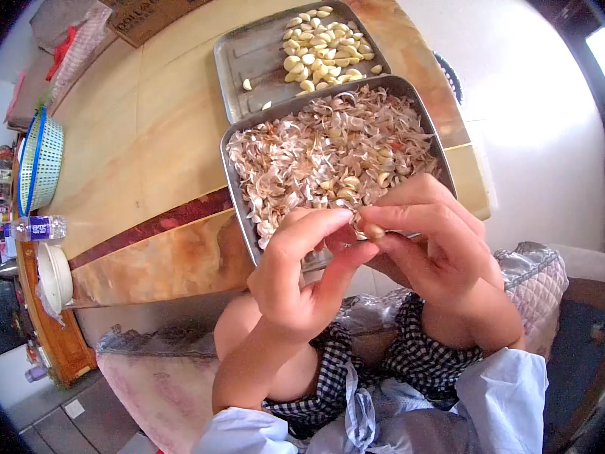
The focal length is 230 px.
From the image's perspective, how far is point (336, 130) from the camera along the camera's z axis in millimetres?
264

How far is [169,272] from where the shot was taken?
1.124 ft

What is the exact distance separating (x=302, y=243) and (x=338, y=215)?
0.91 inches

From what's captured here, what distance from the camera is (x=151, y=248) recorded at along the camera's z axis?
0.338m

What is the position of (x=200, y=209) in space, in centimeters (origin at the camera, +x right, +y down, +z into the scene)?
(-15.0, -2.5, 31.7)

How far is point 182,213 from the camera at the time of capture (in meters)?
0.321

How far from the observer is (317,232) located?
0.341 ft

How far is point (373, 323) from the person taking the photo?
1.564ft

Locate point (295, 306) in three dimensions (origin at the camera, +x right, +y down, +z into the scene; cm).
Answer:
(-0.4, 4.0, 11.3)

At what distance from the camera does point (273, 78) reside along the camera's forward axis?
0.955 feet

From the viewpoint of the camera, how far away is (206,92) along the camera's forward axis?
30.7cm

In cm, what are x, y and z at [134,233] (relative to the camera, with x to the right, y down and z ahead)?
(-30.4, 1.3, 34.2)

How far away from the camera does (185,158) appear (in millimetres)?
323

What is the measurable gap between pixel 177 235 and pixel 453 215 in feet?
1.164

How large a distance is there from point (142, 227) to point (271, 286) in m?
0.352
